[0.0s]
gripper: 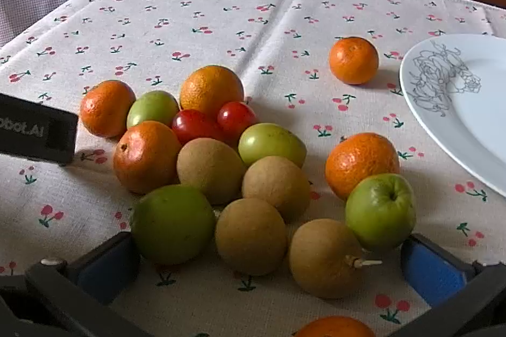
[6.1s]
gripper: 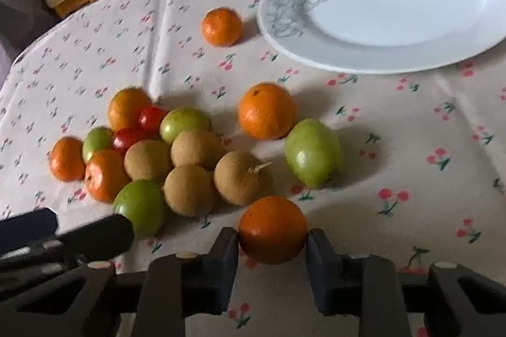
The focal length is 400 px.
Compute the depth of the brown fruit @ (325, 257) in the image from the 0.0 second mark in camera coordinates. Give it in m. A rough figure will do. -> 0.13 m.
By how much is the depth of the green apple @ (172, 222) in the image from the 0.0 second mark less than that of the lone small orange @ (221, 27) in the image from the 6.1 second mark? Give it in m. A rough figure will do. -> 0.15 m.
